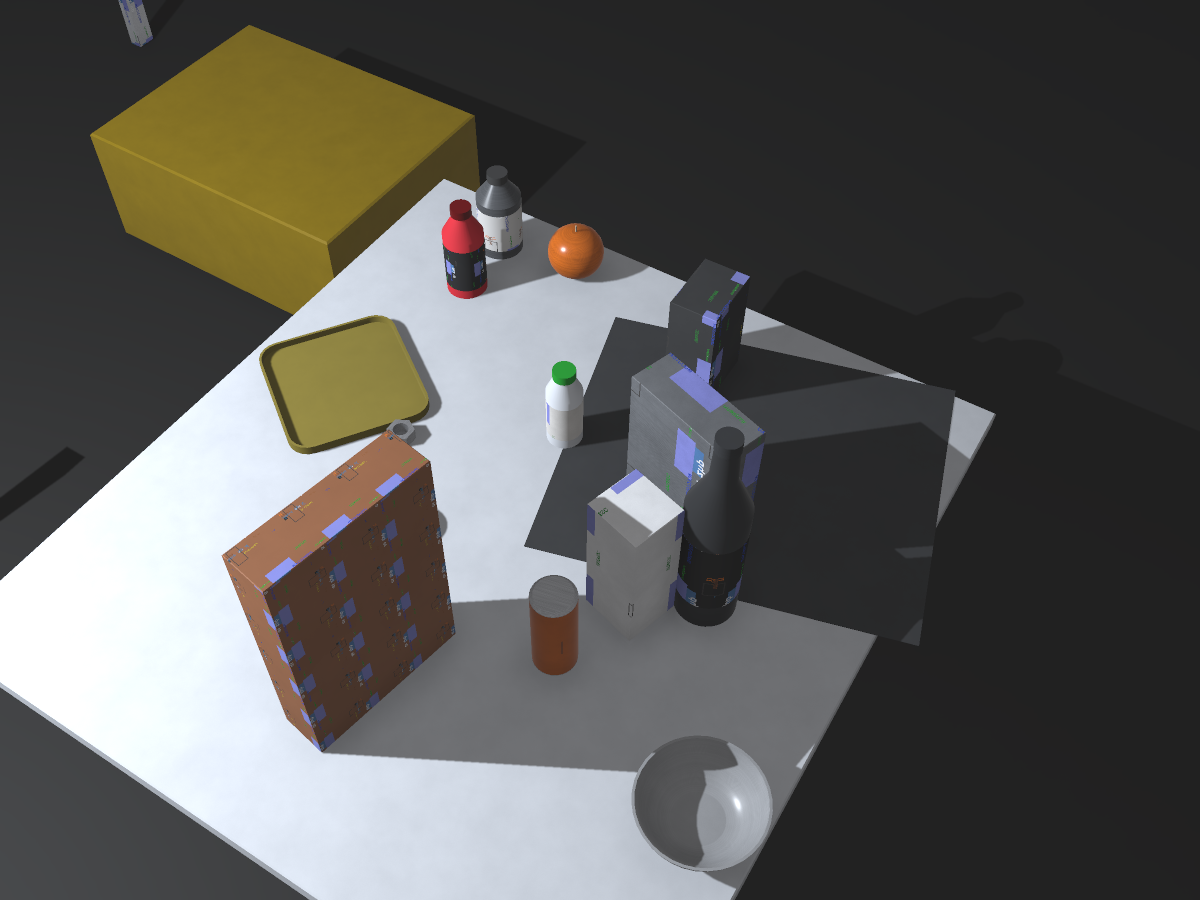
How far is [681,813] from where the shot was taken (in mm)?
1283

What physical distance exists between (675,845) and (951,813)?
2.754ft

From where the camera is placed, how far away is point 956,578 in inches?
86.91

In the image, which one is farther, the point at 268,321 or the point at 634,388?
the point at 268,321

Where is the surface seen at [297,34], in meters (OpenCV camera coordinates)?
(-0.807, -1.108, 3.259)

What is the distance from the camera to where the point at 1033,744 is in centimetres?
200.6

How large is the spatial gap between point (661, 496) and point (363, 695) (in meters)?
0.388

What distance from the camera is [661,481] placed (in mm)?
1480

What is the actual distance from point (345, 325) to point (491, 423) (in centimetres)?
27.1

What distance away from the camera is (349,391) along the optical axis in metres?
1.647

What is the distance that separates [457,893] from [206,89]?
6.564 ft

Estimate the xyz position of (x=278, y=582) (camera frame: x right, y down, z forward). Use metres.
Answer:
(-0.284, 0.117, 1.081)

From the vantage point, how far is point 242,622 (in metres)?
1.423

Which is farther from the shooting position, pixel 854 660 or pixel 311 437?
pixel 311 437

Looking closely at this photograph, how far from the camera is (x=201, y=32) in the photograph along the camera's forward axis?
3.257 metres

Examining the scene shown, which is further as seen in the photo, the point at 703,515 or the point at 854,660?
the point at 854,660

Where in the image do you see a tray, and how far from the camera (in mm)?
(342,383), 1656 mm

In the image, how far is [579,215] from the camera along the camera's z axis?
9.242 feet
